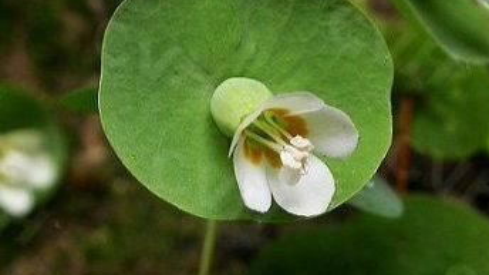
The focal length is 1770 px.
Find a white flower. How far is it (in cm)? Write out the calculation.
Position in the image: (290, 153)
Opposite edges: (249, 207), (326, 104)
Size in the image = sqrt((326 - 249)**2 + (207 - 104)**2) = 129 px
Real size ~ 1.5 cm
Distance = focal length * real size / size in the image = 1770 * 1.5 / 129 = 20.6 cm
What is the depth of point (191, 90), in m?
0.207
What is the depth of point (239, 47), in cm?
20.9
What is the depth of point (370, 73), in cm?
21.0
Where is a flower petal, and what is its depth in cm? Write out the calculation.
Position in the image: (279, 104)
Opposite edges: (233, 133), (314, 94)
Size in the image = sqrt((314 - 233)**2 + (133 - 94)**2) = 90 px
Real size ~ 1.0 cm
Distance = focal length * real size / size in the image = 1770 * 1.0 / 90 = 19.7 cm
